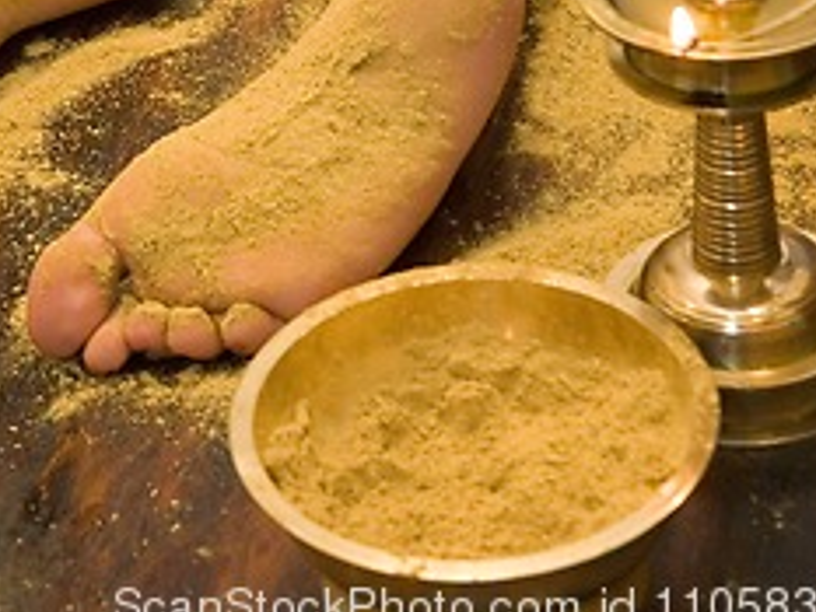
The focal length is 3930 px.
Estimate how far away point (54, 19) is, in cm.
167.6
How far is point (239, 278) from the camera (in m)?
1.443
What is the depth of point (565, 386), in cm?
130.8
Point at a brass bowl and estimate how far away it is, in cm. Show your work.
Pixel: (379, 361)
Endpoints: (232, 407), (698, 480)
Span in the image = √((698 - 232)² + (480 - 407)²) = 472 px
Physical span ≈ 15.5 cm
Distance = focal length × physical span / span in the image = 3930 × 15.5 / 472 = 129.1 cm
